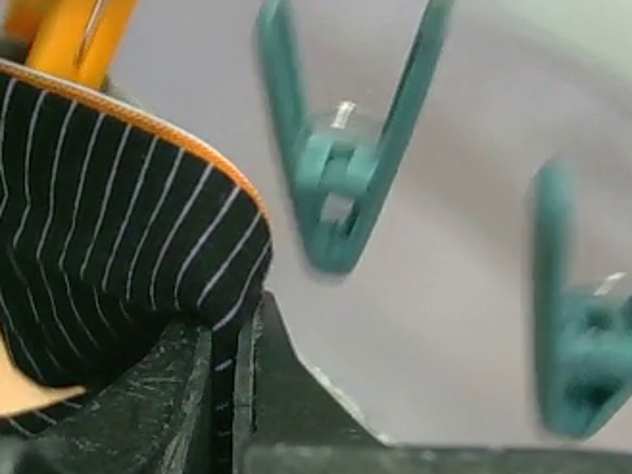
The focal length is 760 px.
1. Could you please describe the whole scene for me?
A dark gripper is at the bottom of the view, beside a black fabric item with pale stripes and an orange edge. Two teal clips are to the right, one of them cut off by the edge of the picture, and part of an orange-yellow object shows at the top left. The background is a plain, pale grey.
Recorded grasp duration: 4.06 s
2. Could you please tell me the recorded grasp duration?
4.06 seconds
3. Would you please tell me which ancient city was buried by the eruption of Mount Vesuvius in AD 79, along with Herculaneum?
The ancient Roman city of Pompeii was buried by that eruption.
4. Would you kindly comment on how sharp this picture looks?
The picture is rather soft, with noticeable blur on the objects towards the right.
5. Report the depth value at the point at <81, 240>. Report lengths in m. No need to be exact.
0.13
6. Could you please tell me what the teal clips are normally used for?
Clips like these are normally used to hold laundry in place while it dries.
